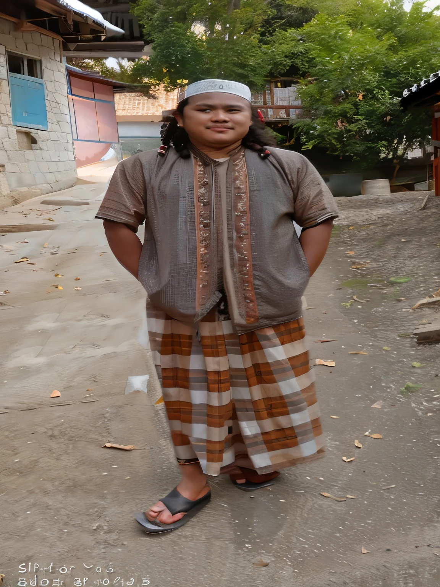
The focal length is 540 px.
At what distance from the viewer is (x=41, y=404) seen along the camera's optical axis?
3.27m

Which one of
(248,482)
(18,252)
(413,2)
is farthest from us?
(413,2)

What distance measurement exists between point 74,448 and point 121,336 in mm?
1624

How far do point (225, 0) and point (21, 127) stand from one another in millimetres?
10582

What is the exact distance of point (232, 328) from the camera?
6.41 ft

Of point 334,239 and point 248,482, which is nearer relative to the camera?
point 248,482

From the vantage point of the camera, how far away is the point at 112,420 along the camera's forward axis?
2.97 meters

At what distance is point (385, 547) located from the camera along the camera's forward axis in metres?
1.91

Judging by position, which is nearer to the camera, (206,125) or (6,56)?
(206,125)

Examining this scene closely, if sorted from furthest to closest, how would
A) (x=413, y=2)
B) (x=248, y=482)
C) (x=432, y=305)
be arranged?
(x=413, y=2)
(x=432, y=305)
(x=248, y=482)

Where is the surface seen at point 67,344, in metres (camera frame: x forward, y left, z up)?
(4.30, 1.21, -0.40)

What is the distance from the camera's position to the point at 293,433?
2035 millimetres

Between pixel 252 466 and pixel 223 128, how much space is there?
134 centimetres

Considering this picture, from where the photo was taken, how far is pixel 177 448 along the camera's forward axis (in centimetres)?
210

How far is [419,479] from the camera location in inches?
90.7

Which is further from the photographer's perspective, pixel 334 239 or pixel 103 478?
pixel 334 239

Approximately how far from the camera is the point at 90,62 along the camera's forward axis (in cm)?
2103

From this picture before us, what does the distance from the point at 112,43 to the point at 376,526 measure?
15275 mm

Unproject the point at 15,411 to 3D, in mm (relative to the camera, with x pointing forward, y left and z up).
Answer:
(3193, 1209, -695)

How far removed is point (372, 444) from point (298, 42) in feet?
61.6

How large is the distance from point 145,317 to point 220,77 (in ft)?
45.7

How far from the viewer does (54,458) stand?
2621 mm

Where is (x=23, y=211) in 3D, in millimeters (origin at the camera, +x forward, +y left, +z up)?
(10156, 3682, 1531)
